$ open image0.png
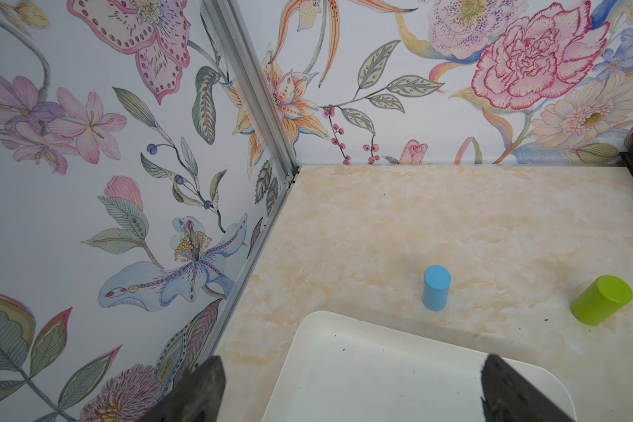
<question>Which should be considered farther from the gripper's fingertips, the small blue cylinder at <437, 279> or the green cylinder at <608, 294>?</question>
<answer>The green cylinder.</answer>
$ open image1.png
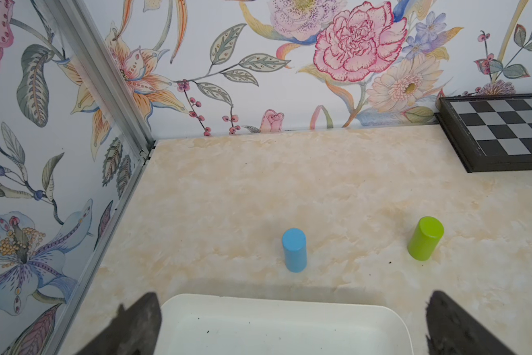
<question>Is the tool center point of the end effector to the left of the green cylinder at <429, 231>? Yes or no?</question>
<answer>Yes.</answer>
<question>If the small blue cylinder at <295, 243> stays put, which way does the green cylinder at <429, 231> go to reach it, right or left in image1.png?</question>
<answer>Left.</answer>
